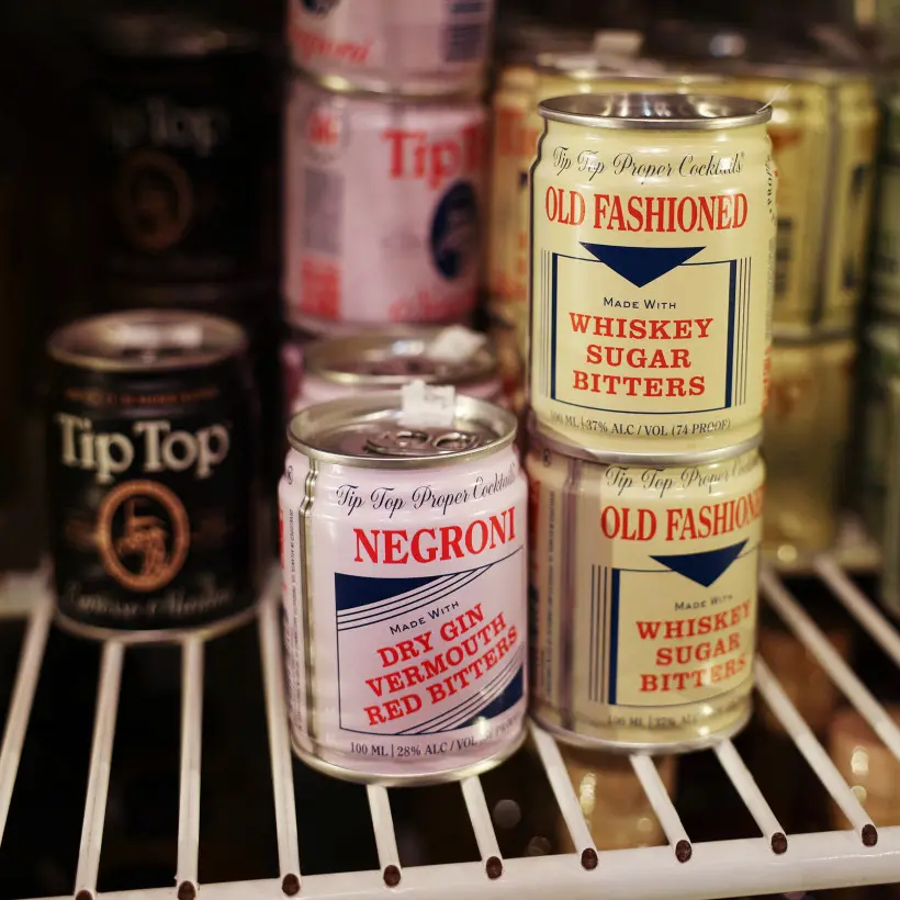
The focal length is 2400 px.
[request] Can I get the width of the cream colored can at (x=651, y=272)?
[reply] ~2.0 in
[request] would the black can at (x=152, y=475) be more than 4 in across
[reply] no
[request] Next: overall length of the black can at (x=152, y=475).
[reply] ~3.1 in
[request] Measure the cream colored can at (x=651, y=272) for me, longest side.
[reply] ~3.1 in
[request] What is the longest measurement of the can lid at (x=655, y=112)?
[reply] ~2.0 in
